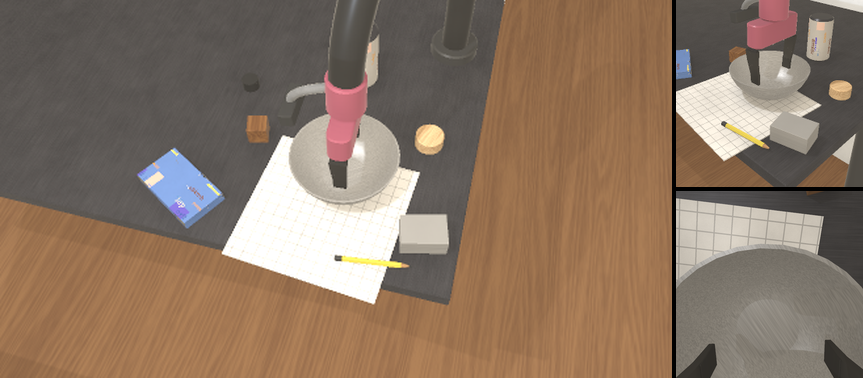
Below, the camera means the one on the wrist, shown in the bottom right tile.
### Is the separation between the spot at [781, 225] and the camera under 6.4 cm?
No.

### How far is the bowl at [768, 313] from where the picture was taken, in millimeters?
153 mm.

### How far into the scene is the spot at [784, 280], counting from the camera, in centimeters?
13.1 cm.

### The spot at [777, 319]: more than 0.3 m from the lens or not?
No.

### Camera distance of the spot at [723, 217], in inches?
5.6 in.

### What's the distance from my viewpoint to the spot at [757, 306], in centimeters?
15.2 cm.

